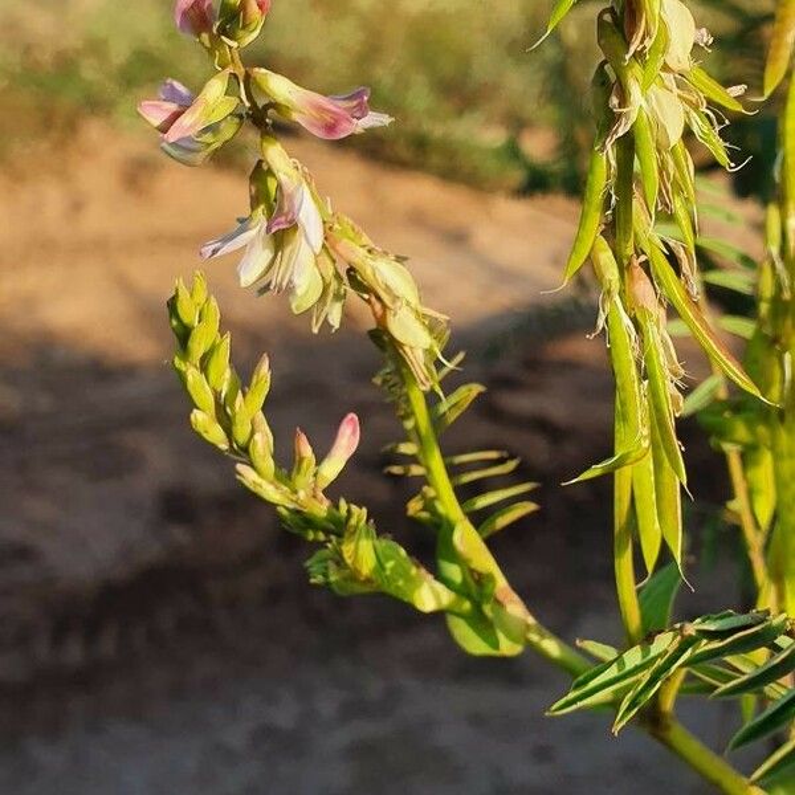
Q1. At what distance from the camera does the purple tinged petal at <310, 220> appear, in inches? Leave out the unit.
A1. 9.3

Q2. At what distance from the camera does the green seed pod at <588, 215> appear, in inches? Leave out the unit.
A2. 8.5

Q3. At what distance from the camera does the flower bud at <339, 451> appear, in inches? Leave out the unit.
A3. 10.7

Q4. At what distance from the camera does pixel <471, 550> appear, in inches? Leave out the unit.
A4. 10.6

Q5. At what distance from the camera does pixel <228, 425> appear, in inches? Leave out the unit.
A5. 10.0

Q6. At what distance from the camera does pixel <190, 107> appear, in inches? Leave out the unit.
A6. 9.2

